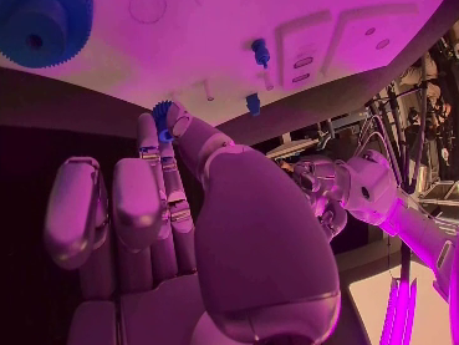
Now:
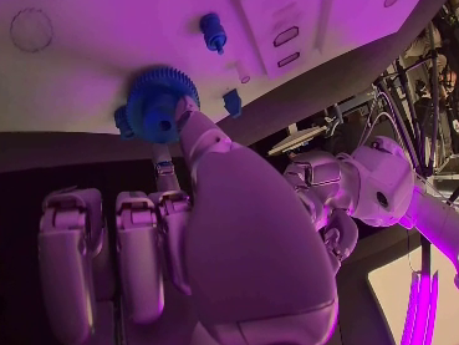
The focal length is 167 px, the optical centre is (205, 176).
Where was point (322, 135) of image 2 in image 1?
[314, 147]
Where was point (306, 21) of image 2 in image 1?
[318, 55]
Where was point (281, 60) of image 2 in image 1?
[296, 77]
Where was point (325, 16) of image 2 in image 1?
[331, 52]
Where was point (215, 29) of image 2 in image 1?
[263, 51]
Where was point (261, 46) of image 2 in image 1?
[285, 66]
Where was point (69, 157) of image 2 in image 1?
[105, 127]
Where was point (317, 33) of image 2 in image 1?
[324, 62]
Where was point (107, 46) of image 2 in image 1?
[192, 41]
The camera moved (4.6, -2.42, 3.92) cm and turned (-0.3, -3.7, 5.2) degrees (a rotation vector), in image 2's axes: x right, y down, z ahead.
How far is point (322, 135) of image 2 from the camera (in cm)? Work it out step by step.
Same point in image 1: (314, 147)
Lens distortion: too large to triangulate
Depth ≈ 129.9 cm
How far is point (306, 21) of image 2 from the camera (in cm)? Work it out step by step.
Same point in image 1: (318, 55)
Lens distortion: too large to triangulate
Depth ≈ 9.5 cm
